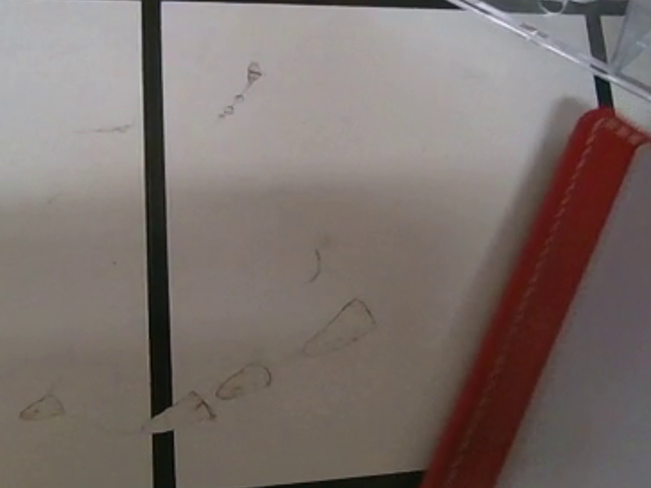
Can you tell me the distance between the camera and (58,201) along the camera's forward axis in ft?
0.43

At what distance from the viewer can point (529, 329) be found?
0.15 meters

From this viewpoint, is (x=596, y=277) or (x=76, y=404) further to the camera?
(x=596, y=277)

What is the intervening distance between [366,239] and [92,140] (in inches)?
2.24

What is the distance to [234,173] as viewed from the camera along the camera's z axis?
0.457ft

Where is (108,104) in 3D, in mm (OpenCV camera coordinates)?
(-42, -27, 136)

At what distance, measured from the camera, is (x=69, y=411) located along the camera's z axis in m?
0.12

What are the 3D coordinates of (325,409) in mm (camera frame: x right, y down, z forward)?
(0, 31, 135)

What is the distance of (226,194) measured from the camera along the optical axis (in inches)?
5.44

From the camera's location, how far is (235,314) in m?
0.13

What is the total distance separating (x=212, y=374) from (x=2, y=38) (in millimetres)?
76

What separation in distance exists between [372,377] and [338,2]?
0.08 meters

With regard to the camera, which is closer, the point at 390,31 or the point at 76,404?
the point at 76,404

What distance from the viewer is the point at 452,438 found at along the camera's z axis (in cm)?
13.8

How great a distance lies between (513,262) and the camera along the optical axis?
0.15m

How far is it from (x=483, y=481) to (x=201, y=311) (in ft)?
0.21

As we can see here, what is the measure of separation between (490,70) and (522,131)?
1.5 centimetres

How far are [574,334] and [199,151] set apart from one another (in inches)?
3.35

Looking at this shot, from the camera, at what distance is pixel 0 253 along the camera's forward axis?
12.7 cm

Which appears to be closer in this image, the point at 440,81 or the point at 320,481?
the point at 320,481

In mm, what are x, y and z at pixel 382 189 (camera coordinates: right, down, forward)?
(12, -11, 145)
